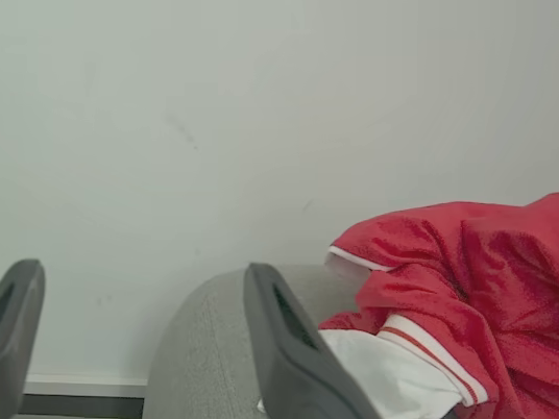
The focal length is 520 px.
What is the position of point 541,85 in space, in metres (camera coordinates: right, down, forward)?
(0.283, -0.136, 0.653)

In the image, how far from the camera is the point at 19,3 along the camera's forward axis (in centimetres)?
46.7

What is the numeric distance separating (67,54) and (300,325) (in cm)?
49.7

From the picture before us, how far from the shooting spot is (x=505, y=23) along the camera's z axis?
0.61 metres

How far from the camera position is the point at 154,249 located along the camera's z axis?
2.008 feet

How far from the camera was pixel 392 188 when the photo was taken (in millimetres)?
660

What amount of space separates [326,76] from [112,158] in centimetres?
25.0

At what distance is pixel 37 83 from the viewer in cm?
50.0

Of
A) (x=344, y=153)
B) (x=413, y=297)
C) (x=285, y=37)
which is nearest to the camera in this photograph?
(x=413, y=297)

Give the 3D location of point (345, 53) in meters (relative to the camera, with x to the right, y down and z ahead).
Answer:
(0.065, -0.164, 0.579)

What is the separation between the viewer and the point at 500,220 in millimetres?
340

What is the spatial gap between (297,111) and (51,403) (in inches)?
20.28

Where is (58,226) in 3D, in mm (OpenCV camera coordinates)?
(-260, 18, 566)

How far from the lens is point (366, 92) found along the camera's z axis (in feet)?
1.98

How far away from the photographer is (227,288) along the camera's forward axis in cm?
46.6

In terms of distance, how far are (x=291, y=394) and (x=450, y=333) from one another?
0.818 ft

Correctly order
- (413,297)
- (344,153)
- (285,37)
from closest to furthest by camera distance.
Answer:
(413,297)
(285,37)
(344,153)

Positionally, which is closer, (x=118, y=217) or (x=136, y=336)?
(x=118, y=217)

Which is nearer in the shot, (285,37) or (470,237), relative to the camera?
(470,237)

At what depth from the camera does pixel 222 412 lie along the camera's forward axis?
0.34 m

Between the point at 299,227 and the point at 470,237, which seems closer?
the point at 470,237

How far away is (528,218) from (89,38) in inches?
16.23

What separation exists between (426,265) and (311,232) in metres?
0.31
